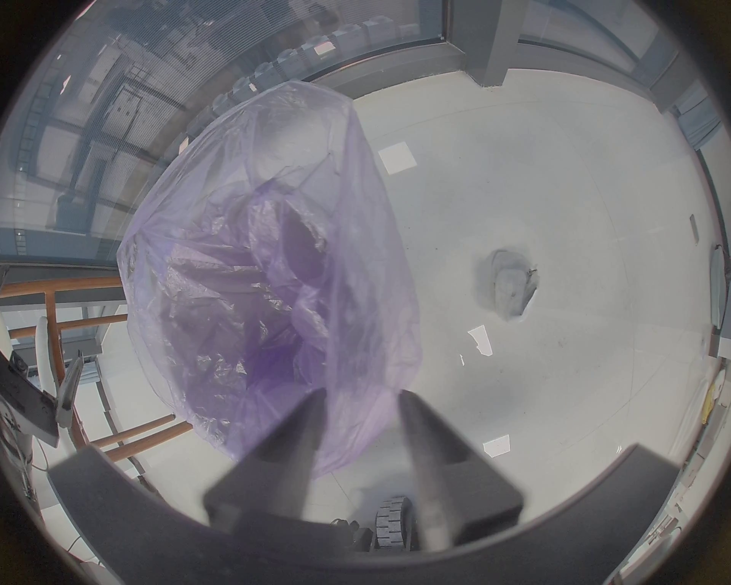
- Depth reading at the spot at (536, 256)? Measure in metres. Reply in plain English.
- Looks like 0.279 metres.
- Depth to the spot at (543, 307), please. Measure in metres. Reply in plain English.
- The camera is 0.274 metres from the spot at (543, 307).
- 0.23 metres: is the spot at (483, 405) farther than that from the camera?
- Yes
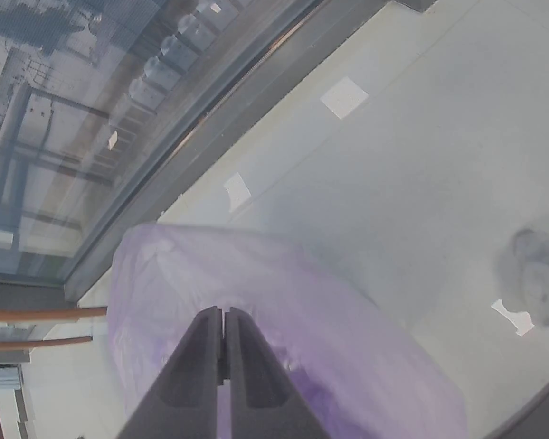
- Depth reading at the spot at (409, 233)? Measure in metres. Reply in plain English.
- Looks like 0.344 metres.
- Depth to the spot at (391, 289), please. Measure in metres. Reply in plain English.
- The camera is 0.344 metres from the spot at (391, 289).
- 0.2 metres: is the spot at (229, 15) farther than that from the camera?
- Yes
